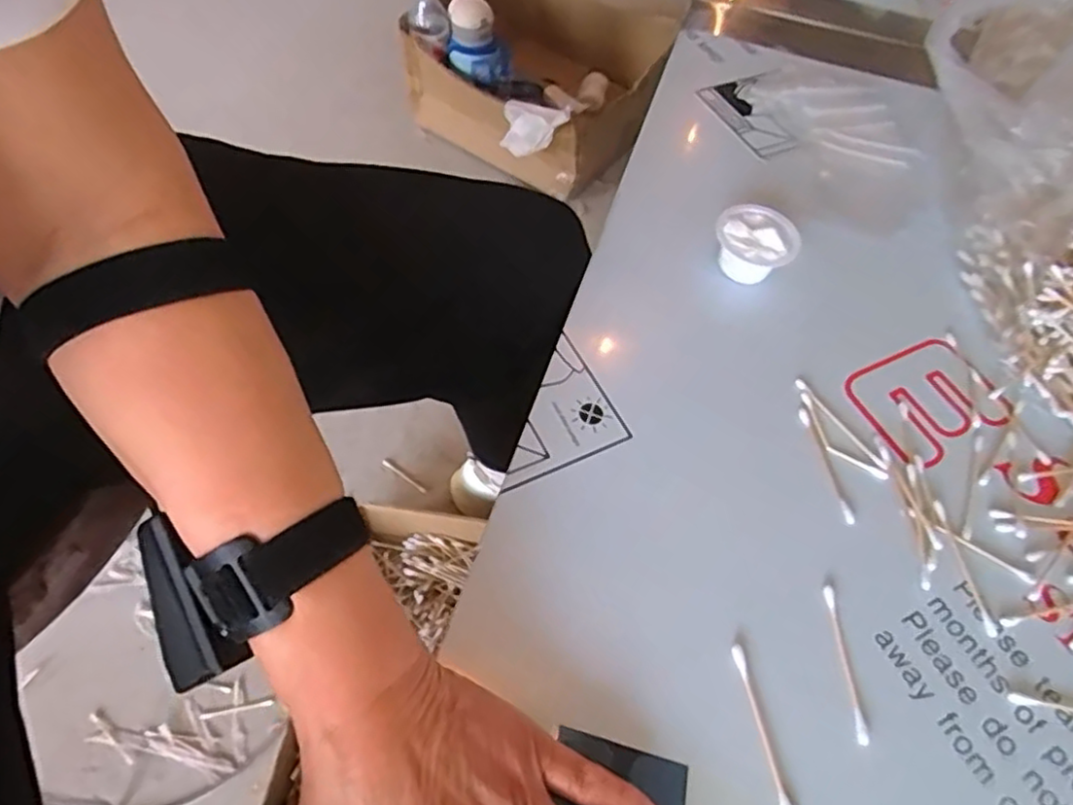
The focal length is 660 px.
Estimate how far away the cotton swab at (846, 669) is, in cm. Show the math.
Edges: (826, 578), (865, 746)
Physical size ≈ 8.3 cm
Apparent size = √((865 − 826)² + (746 − 578)²) = 172 px
Depth = focal length × physical size ÷ apparent size = 660 × 8.3 ÷ 172 = 31.8 cm
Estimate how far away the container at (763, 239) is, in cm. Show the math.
Edges: (717, 240), (801, 240)
Physical size ≈ 5.7 cm
Apparent size = 801 − 717 = 84 px
Depth = focal length × physical size ÷ apparent size = 660 × 5.7 ÷ 84 = 44.8 cm
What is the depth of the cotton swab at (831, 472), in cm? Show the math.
Edges: (803, 404), (854, 524)
Physical size ≈ 7.5 cm
Apparent size = √((854 − 803)² + (524 − 404)²) = 130 px
Depth = focal length × physical size ÷ apparent size = 660 × 7.5 ÷ 130 = 38.1 cm
